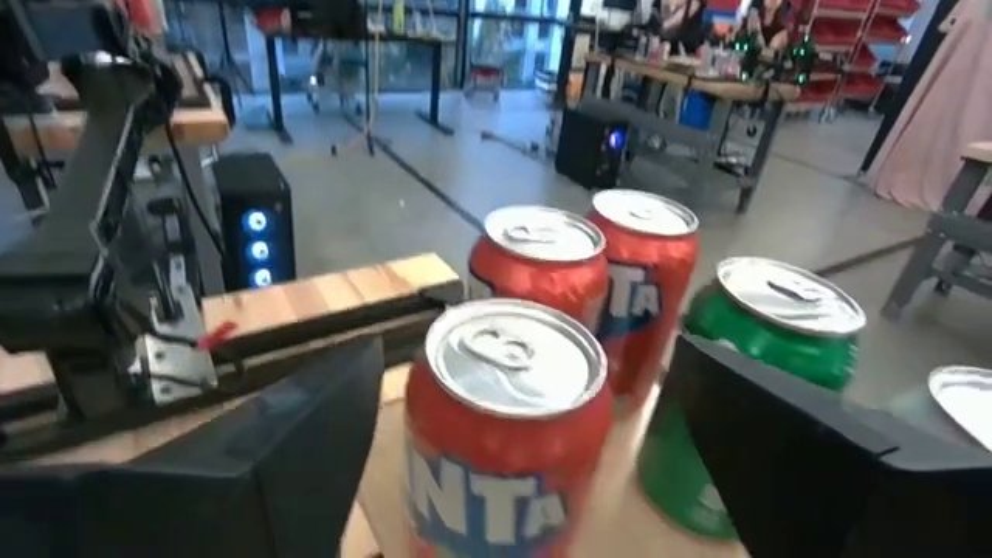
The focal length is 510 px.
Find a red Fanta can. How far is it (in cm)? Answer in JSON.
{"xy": [648, 225], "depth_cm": 24.7}
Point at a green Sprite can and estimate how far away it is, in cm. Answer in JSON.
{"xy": [769, 310], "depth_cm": 18.4}
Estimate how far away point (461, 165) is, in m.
3.658
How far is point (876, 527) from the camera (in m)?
0.059
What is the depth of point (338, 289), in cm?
65.1
